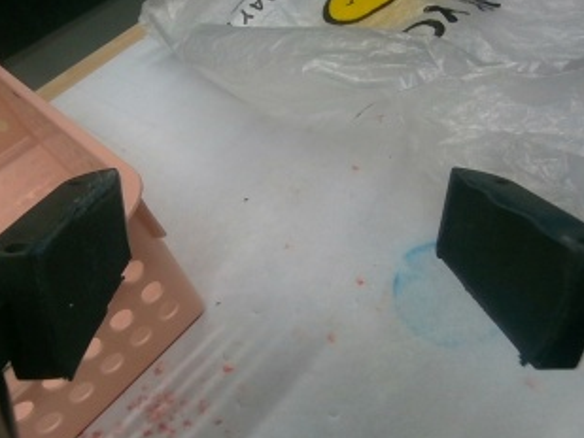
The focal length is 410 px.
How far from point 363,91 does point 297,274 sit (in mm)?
142

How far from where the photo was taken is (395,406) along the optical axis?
0.496 ft

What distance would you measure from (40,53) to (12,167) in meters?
1.427

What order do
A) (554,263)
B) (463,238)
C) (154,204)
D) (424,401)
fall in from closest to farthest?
(554,263) < (463,238) < (424,401) < (154,204)

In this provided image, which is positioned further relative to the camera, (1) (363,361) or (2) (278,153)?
(2) (278,153)

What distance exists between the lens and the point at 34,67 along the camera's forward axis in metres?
1.430

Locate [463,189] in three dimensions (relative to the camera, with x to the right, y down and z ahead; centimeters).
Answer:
(3.9, -0.7, 9.5)

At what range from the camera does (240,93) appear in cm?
30.9

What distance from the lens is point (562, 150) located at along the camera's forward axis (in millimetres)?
209

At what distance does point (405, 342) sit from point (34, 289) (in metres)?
0.138

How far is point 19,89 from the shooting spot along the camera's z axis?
0.205 metres

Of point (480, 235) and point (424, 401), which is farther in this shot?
point (424, 401)

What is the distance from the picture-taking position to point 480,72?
0.259 m

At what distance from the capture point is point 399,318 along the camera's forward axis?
0.172 meters

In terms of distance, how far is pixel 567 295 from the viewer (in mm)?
70

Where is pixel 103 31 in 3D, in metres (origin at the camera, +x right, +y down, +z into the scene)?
(-0.743, -0.739, 1.556)

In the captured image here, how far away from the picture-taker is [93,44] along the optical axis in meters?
1.554

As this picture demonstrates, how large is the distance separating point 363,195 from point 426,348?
0.085 m

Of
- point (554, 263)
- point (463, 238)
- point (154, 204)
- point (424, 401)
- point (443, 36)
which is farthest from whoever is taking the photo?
point (443, 36)

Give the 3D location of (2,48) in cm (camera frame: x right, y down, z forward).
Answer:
(-99.2, -58.7, 133.2)

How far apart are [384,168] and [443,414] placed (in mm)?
124

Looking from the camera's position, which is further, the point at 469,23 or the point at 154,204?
the point at 469,23
